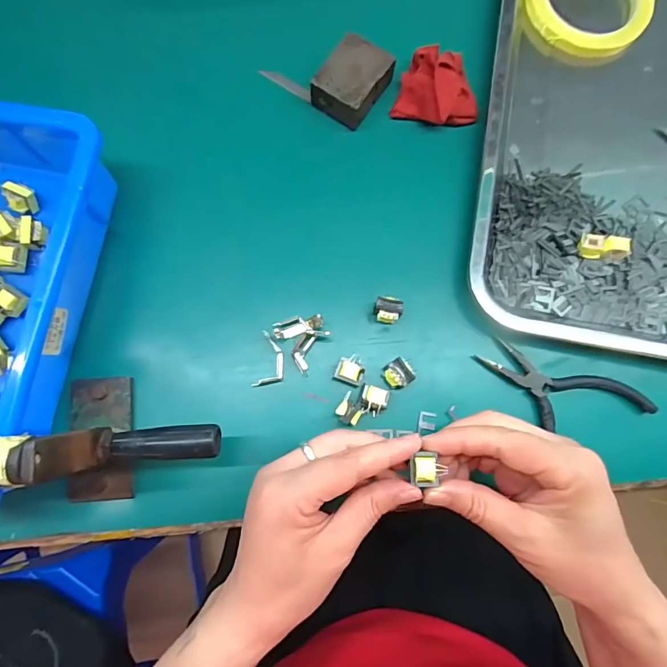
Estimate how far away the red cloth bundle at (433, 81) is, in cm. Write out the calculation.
Endpoints: (390, 111), (477, 111)
Physical span ~ 6.7 cm
Span in the image = 477 - 390 = 87 px
Focal length ~ 440 px
Depth = focal length * physical span / span in the image = 440 * 6.7 / 87 = 33.9 cm
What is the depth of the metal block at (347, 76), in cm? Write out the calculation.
Endpoints: (376, 45), (327, 115)
Physical span ~ 6.6 cm
Span in the image = sqrt((376 - 327)**2 + (115 - 45)**2) = 85 px
Depth = focal length * physical span / span in the image = 440 * 6.6 / 85 = 34.2 cm
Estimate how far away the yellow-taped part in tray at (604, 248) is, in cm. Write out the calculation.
Endpoints: (577, 245), (631, 250)
Physical span ~ 4.0 cm
Span in the image = sqrt((631 - 577)**2 + (250 - 245)**2) = 54 px
Depth = focal length * physical span / span in the image = 440 * 4.0 / 54 = 32.6 cm
